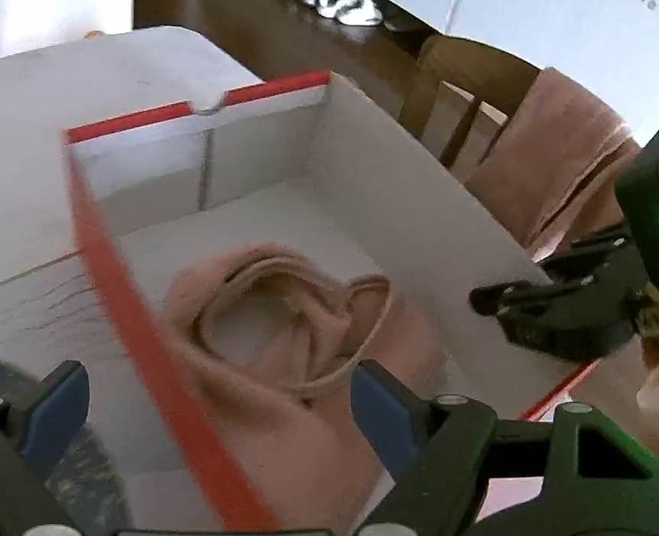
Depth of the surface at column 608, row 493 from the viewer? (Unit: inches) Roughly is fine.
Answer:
3
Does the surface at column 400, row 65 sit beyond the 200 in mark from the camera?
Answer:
Nope
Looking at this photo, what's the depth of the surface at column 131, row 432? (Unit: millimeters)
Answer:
322
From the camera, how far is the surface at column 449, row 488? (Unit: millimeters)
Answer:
77
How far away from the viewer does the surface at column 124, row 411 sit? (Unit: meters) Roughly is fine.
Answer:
0.33
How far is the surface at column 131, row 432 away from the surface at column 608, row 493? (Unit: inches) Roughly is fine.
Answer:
12
